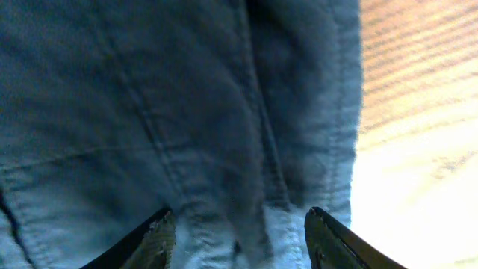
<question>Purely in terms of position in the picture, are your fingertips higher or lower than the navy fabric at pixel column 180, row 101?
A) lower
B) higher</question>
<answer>A)</answer>
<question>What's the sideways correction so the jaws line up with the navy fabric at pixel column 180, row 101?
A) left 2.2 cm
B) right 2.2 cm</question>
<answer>A)</answer>
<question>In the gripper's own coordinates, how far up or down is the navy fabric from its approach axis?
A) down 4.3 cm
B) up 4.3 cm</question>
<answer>B)</answer>
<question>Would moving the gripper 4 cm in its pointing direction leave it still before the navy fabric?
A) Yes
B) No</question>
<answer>B)</answer>
